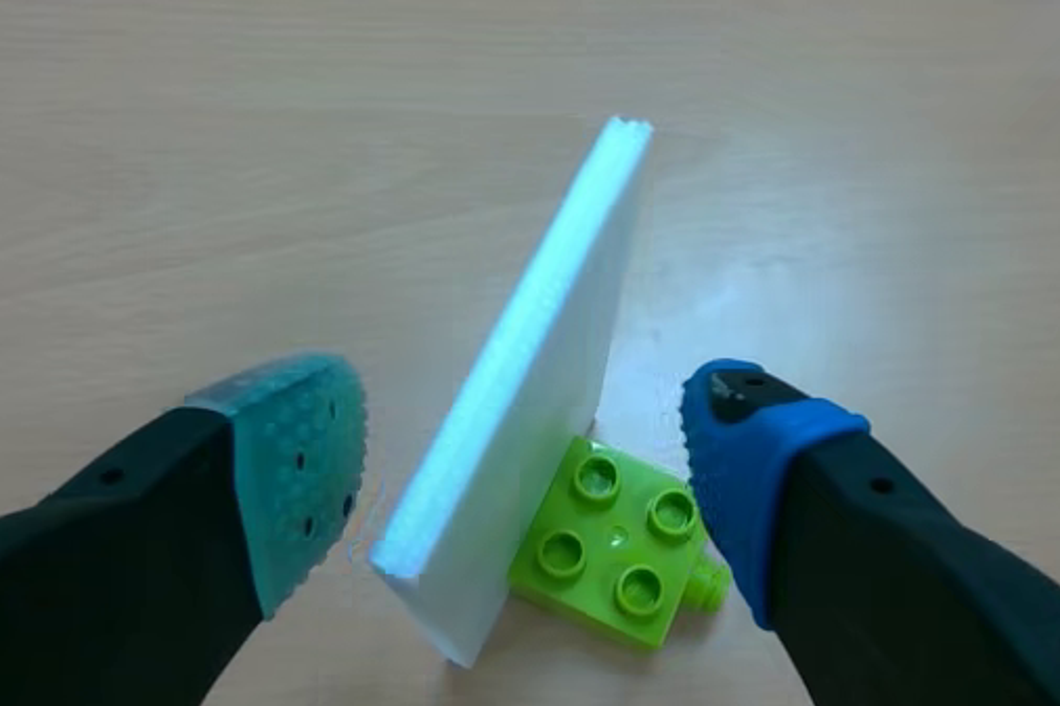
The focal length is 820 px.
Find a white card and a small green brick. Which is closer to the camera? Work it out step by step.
White card: at (524, 363), depth ≈ 8.9 cm
Small green brick: at (608, 545), depth ≈ 15.8 cm
Depths: 8.9 < 15.8
Closer: white card
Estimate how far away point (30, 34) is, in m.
0.24
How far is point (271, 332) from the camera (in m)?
0.20
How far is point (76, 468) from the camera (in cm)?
18.3
